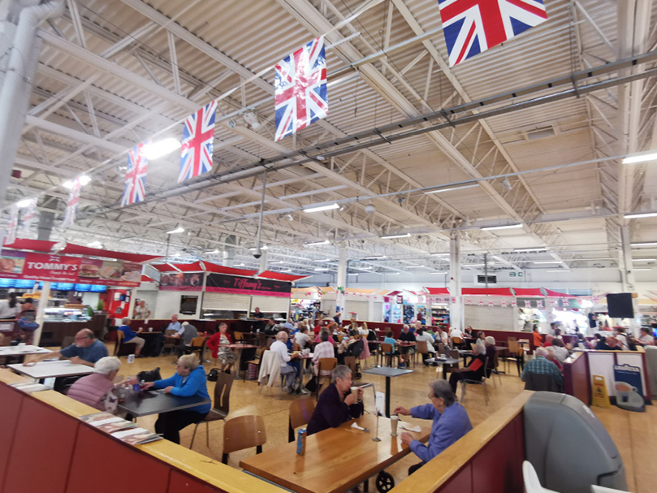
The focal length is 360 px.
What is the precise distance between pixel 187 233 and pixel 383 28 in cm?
1776

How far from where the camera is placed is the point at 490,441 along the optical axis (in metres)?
2.22

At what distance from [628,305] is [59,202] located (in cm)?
2047

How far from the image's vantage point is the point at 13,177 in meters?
11.1

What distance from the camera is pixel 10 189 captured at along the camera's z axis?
44.0 ft

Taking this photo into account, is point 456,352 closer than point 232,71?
No

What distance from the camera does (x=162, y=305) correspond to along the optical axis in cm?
1412

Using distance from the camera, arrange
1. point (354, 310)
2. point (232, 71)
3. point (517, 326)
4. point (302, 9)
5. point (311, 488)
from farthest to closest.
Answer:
point (354, 310) > point (517, 326) > point (232, 71) > point (302, 9) > point (311, 488)

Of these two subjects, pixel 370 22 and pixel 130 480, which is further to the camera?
pixel 370 22

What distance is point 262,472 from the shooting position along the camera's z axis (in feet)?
8.06

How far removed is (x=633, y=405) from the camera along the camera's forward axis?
655cm

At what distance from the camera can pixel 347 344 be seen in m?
9.80

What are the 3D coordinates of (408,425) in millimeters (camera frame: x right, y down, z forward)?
(733, 1595, 3271)

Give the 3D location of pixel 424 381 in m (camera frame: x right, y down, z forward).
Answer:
(2.49, 3.44, 9.27)

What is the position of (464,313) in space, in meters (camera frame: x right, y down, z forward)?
(6.28, 3.02, 16.23)

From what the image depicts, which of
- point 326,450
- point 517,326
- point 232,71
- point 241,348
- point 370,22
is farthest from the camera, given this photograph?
point 517,326

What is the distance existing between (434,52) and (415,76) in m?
0.86

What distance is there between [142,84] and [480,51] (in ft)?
16.2

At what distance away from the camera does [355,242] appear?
20.0m

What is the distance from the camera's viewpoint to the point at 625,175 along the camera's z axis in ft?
24.5

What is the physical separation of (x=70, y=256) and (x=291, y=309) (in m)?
15.1

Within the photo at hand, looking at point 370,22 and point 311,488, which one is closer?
point 311,488

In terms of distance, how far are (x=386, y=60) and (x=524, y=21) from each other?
120 inches
